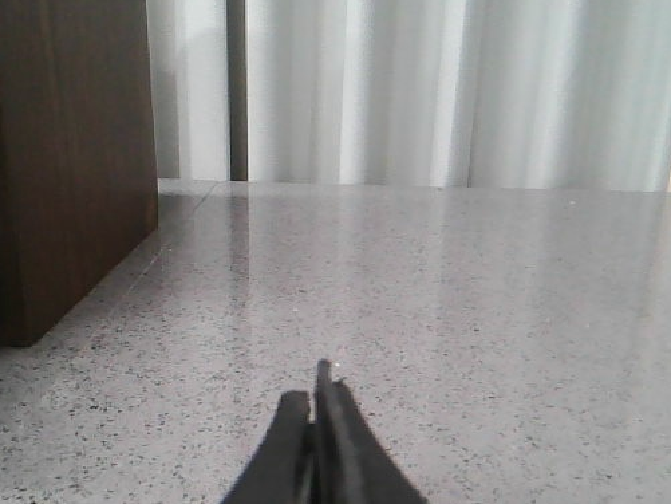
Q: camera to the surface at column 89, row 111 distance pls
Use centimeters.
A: I'd estimate 43.7 centimeters.
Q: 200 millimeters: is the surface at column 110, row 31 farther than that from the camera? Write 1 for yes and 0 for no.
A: 1
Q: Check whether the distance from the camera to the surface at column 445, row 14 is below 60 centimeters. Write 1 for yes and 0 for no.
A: 0
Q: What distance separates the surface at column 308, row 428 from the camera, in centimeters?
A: Roughly 9.6 centimeters from the viewpoint.
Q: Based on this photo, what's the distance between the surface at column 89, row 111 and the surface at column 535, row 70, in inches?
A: Roughly 20.6 inches in a straight line.
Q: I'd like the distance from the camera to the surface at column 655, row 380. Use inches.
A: 14.6 inches from the camera.
